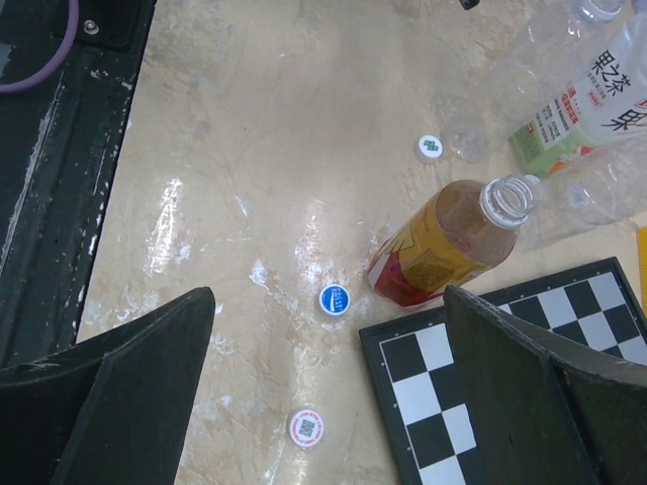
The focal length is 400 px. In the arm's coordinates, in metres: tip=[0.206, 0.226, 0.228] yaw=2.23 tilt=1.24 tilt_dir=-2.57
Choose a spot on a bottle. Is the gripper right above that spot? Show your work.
Bottle: at (461, 234)
Going straight down, the gripper lands at: (272, 352)
Error right in the image ≈ 0.102 m
Error up in the image ≈ 0.060 m
Image right, in the arm's axes = (cos(yaw), sin(yaw)) = (cos(2.23), sin(2.23)) = (-0.612, 0.790)
Image up, in the arm's axes = (-sin(yaw), cos(yaw)) = (-0.790, -0.612)
Move = error right × image right + error up × image up = 0.102 × (-0.612, 0.790) + 0.060 × (-0.790, -0.612) = (-0.110, 0.044) m
Goal = tip + move = (0.206, 0.226) + (-0.110, 0.044) = (0.096, 0.270) m
Length of the move = √((-0.110)² + 0.044²) = 0.118 m
Lined up (within 0.02 m)? 0.118 ≥ 0.02, so no
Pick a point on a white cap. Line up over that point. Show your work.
White cap: at (304, 423)
Going straight down, the gripper lands at: (272, 352)
Error right in the image ≈ 0.027 m
Error up in the image ≈ -0.058 m
Image right, in the arm's axes = (cos(yaw), sin(yaw)) = (cos(2.23), sin(2.23)) = (-0.612, 0.790)
Image up, in the arm's axes = (-sin(yaw), cos(yaw)) = (-0.790, -0.612)
Move = error right × image right + error up × image up = 0.027 × (-0.612, 0.790) + (-0.058) × (-0.790, -0.612) = (0.029, 0.057) m
Goal = tip + move = (0.206, 0.226) + (0.029, 0.057) = (0.235, 0.283) m
Length of the move = √(0.029² + 0.057²) = 0.064 m
Lined up before the move (within 0.02 m)? 0.064 ≥ 0.02, so no
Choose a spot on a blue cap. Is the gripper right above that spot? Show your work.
Blue cap: at (334, 297)
Going straight down, the gripper lands at: (272, 352)
Error right in the image ≈ 0.051 m
Error up in the image ≈ 0.048 m
Image right, in the arm's axes = (cos(yaw), sin(yaw)) = (cos(2.23), sin(2.23)) = (-0.612, 0.790)
Image up, in the arm's axes = (-sin(yaw), cos(yaw)) = (-0.790, -0.612)
Move = error right × image right + error up × image up = 0.051 × (-0.612, 0.790) + 0.048 × (-0.790, -0.612) = (-0.069, 0.011) m
Goal = tip + move = (0.206, 0.226) + (-0.069, 0.011) = (0.137, 0.237) m
Length of the move = √((-0.069)² + 0.011²) = 0.070 m
Lined up (within 0.02 m)? 0.070 ≥ 0.02, so no
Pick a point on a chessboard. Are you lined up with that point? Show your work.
Chessboard: at (584, 303)
Going straight down, the gripper lands at: (272, 352)
Error right in the image ≈ 0.319 m
Error up in the image ≈ 0.051 m
Image right, in the arm's axes = (cos(yaw), sin(yaw)) = (cos(2.23), sin(2.23)) = (-0.612, 0.790)
Image up, in the arm's axes = (-sin(yaw), cos(yaw)) = (-0.790, -0.612)
Move = error right × image right + error up × image up = 0.319 × (-0.612, 0.790) + 0.051 × (-0.790, -0.612) = (-0.236, 0.221) m
Goal = tip + move = (0.206, 0.226) + (-0.236, 0.221) = (-0.030, 0.447) m
Length of the move = √((-0.236)² + 0.221²) = 0.323 m
Lined up (within 0.02 m)? 0.323 ≥ 0.02, so no
